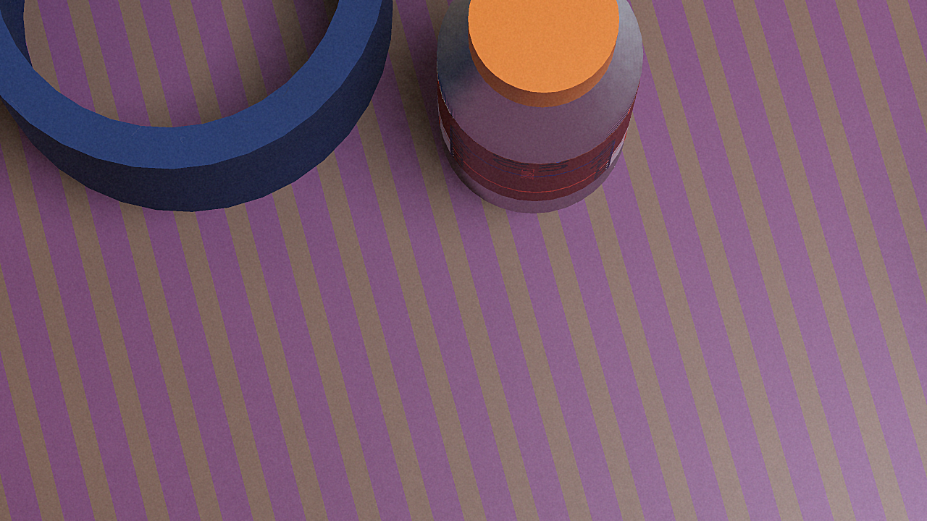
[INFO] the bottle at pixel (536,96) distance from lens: 60 centimetres
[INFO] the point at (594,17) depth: 60 centimetres
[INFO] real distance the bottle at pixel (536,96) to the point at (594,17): 2 centimetres
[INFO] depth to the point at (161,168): 64 centimetres
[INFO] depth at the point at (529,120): 62 centimetres
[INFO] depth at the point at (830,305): 69 centimetres
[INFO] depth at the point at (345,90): 65 centimetres
